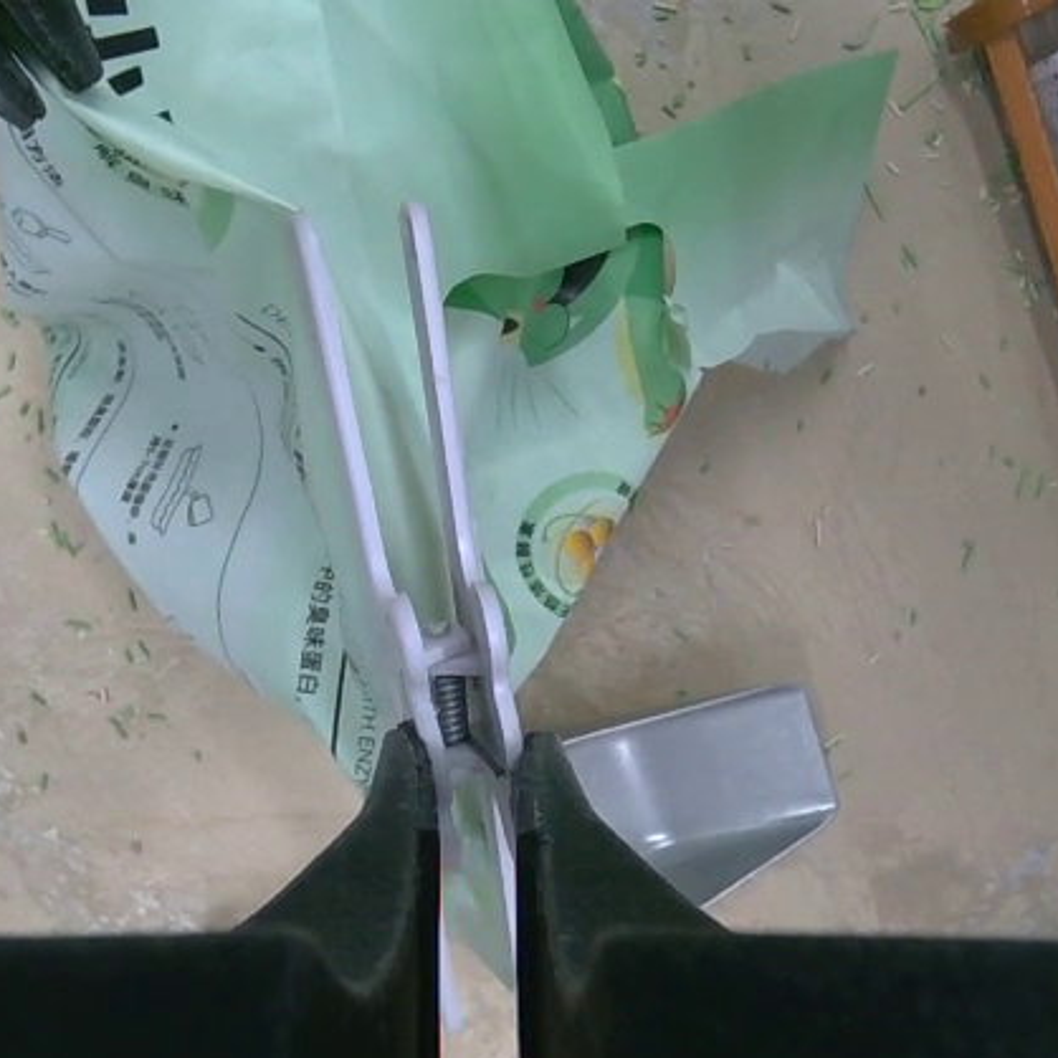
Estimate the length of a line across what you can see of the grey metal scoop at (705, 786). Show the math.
Physical span ≈ 6.3 cm
Endpoints: (683, 707), (733, 887)
Apparent span = √((733 - 683)² + (887 - 707)²) = 187 px
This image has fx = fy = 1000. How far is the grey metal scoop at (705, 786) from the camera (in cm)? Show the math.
Depth = focal length × physical span / apparent span = 1000 × 6.3 / 187 = 33.7 cm
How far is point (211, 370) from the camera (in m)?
0.246
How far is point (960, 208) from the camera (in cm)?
33.6
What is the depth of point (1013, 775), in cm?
38.6
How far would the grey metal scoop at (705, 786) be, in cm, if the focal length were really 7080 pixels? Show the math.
Depth = focal length × physical span / apparent span = 7080 × 6.3 / 187 = 238.5 cm
